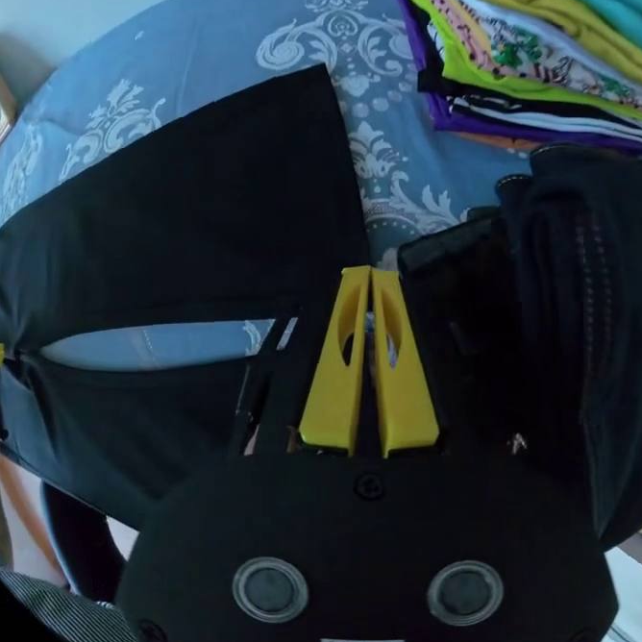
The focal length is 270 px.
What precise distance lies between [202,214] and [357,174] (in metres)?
0.203

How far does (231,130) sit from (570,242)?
402 millimetres

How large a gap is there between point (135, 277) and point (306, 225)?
9.92 inches

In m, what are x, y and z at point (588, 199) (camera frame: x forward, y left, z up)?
(0.063, -0.103, 0.044)

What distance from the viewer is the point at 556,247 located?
0.269 feet

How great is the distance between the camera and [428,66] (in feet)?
0.677

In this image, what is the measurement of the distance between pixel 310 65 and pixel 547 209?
41.6cm

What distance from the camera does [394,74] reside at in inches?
10.92

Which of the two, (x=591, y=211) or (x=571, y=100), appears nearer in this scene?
(x=591, y=211)

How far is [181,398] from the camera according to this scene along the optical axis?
330 millimetres

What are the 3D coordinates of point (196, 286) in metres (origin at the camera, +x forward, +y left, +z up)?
(0.323, 0.157, 0.038)

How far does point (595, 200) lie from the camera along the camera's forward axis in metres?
0.061

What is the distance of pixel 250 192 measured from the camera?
0.307 metres

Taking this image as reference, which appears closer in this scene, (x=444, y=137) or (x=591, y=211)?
(x=591, y=211)

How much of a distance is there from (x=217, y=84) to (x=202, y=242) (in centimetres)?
27.1

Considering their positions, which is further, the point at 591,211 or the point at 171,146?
the point at 171,146

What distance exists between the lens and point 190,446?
329 mm

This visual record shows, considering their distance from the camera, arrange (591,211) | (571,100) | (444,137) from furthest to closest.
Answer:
(444,137) → (571,100) → (591,211)

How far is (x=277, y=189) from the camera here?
0.303 metres

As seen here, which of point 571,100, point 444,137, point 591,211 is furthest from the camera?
point 444,137

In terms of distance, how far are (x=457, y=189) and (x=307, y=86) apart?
26.1cm

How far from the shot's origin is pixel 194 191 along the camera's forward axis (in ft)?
1.040

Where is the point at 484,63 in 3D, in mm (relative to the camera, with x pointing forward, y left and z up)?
(142, -142, 235)
